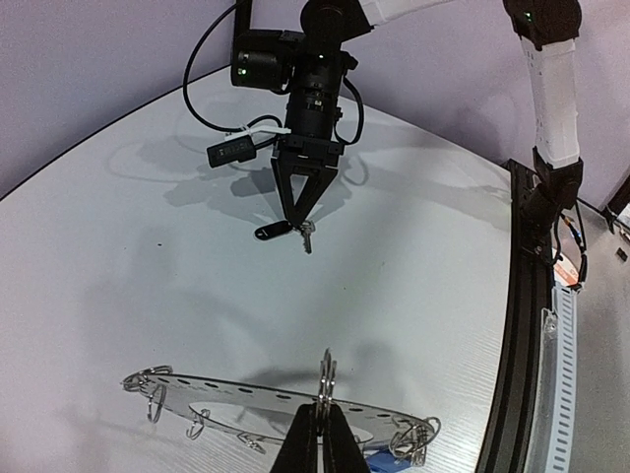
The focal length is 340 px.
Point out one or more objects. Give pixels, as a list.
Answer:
- keyring (307,233)

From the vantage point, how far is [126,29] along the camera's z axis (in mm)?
475

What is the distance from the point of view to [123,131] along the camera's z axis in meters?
0.51

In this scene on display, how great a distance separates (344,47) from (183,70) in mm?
367

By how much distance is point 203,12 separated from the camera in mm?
616

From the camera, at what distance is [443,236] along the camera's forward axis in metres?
0.45

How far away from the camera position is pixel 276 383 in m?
0.29

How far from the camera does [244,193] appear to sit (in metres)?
0.45

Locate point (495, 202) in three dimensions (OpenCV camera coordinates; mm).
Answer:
(327, -62, 528)

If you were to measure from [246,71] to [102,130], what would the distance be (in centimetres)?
34.7

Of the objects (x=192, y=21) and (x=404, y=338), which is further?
(x=192, y=21)

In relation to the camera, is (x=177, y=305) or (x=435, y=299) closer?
(x=177, y=305)

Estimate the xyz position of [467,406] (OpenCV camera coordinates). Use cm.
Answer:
(16.1, 17.1, 28.8)

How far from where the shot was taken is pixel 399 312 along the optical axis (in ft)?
1.17

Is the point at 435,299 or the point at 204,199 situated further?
the point at 204,199

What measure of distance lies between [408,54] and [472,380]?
62.4 centimetres

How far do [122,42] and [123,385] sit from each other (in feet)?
1.88

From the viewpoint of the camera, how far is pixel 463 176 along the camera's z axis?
56.3 cm
